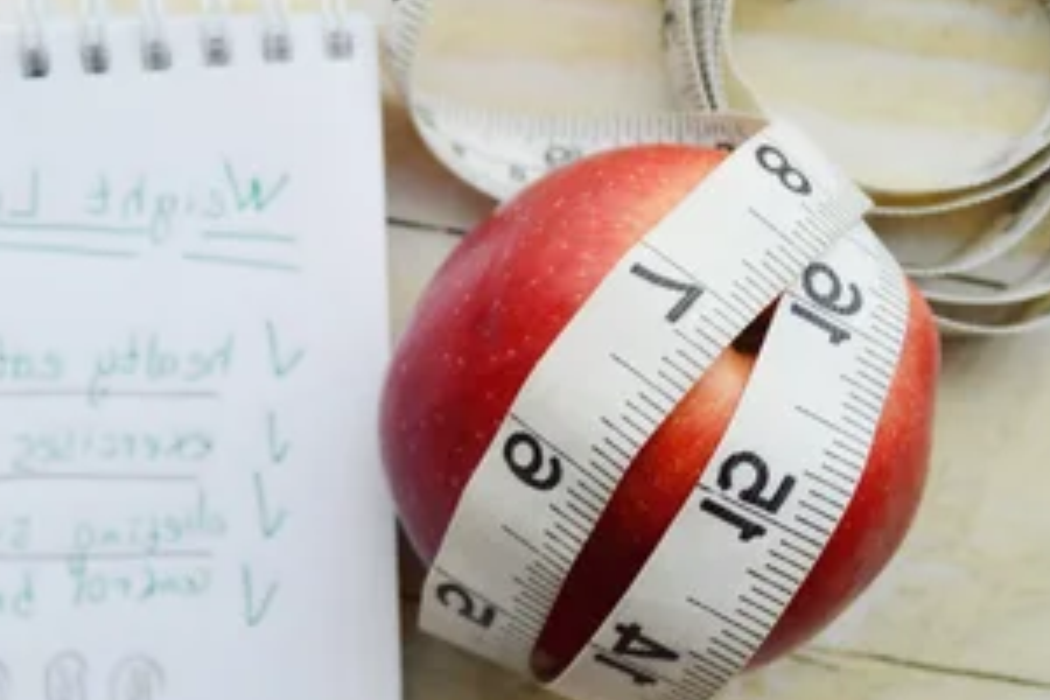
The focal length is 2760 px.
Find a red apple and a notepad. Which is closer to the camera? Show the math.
Red apple: pixel (530, 316), depth ≈ 34.2 cm
Notepad: pixel (36, 540), depth ≈ 39.0 cm
Depths: 34.2 < 39.0
Answer: red apple
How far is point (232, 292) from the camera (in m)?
0.388
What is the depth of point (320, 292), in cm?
38.8
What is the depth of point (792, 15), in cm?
39.7
